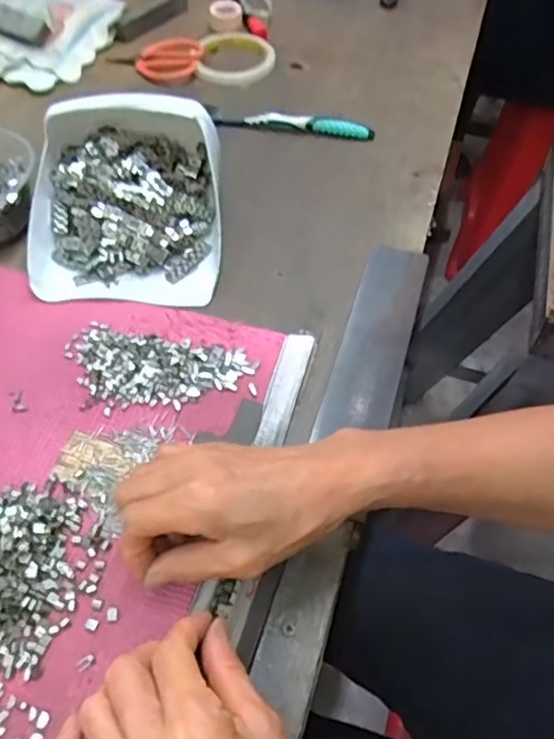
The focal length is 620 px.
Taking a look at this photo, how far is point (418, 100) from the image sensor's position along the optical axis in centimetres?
67.4

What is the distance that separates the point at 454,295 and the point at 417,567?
0.554m

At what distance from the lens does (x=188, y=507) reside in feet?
0.988

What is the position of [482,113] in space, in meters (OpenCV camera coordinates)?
(0.532, -0.663, 1.622)

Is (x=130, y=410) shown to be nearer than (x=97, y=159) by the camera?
Yes

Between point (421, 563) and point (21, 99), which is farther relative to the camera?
point (21, 99)

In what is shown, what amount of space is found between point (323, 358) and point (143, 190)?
210 mm

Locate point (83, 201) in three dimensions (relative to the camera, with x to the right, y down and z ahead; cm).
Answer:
(-16.0, -13.9, 50.8)

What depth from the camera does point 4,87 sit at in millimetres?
685

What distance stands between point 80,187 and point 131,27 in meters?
0.347

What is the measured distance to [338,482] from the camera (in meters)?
0.319

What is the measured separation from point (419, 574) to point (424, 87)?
517 mm

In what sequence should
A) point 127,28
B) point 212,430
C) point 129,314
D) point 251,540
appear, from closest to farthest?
point 251,540 → point 212,430 → point 129,314 → point 127,28

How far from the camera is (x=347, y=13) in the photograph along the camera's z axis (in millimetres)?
809

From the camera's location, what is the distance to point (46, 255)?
0.504 metres

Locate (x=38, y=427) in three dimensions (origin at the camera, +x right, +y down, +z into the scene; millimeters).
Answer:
(-164, 40, 419)

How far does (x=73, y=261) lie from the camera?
50.4 cm

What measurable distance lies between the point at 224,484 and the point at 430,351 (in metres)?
0.823

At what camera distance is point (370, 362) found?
46.0cm

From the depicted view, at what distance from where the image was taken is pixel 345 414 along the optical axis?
43.4cm

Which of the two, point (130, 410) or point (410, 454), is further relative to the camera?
point (130, 410)

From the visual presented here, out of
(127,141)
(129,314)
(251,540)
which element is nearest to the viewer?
(251,540)

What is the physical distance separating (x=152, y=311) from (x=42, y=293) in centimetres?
8.9
